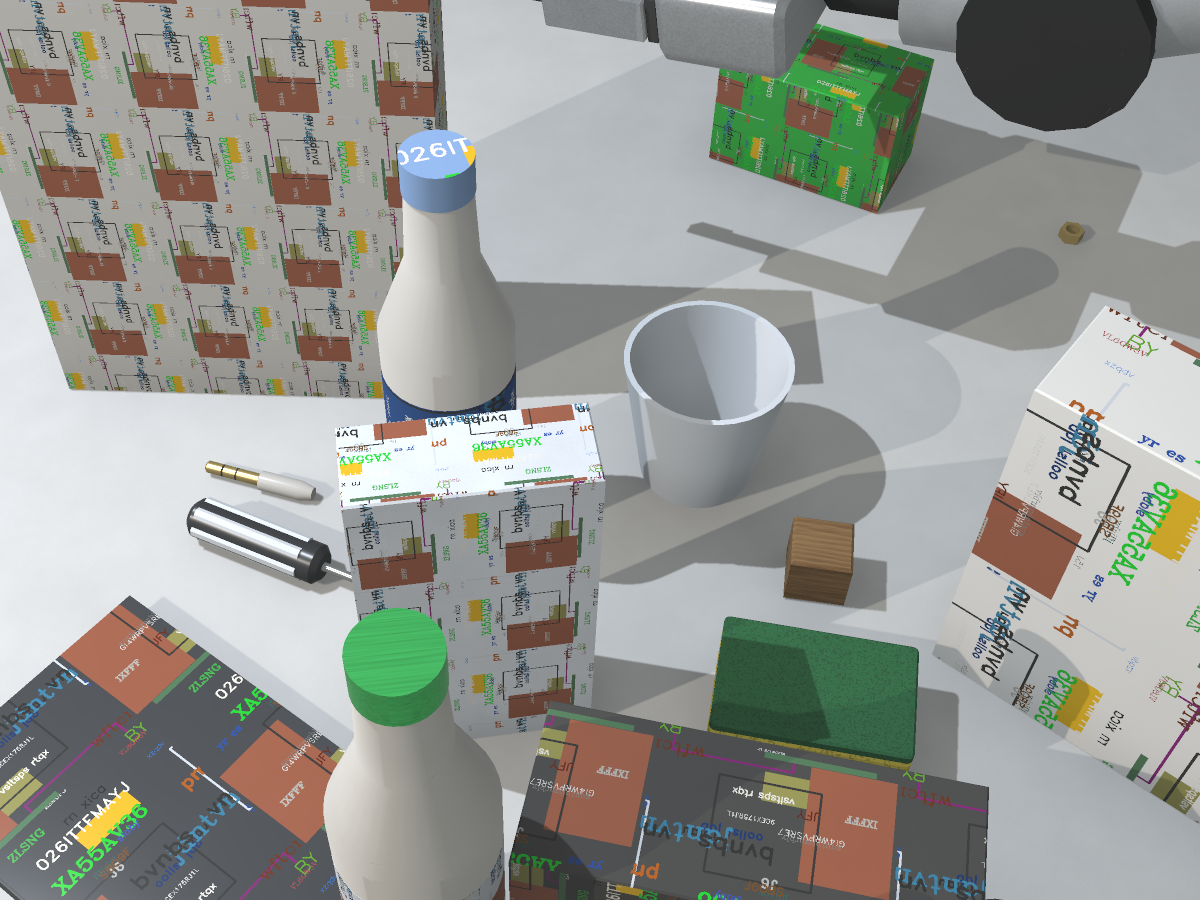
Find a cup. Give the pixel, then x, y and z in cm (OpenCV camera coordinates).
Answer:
(704, 383), at (5.5, -3.5, 77.4)

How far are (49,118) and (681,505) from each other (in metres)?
0.351

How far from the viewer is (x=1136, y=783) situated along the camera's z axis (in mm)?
665

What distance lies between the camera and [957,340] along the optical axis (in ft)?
2.771

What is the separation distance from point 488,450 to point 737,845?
0.171 meters

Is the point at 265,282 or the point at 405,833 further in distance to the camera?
the point at 265,282

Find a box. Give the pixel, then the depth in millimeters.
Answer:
[484, 550], 561 millimeters

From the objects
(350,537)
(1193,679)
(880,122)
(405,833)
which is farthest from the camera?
(880,122)

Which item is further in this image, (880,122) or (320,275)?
(880,122)

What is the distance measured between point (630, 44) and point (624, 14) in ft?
1.114

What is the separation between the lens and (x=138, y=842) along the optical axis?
24.33 inches

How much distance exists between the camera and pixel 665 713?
68.1 cm

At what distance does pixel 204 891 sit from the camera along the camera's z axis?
0.605m

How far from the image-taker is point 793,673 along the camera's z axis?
658mm

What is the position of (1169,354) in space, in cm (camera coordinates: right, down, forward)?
(22.2, -3.7, 57.8)

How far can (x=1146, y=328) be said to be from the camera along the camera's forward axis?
58.7 centimetres

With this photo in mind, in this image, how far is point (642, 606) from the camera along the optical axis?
28.28 inches

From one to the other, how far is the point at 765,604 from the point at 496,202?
32.6 centimetres

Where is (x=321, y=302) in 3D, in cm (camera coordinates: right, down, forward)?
(-14.0, -7.4, 74.4)
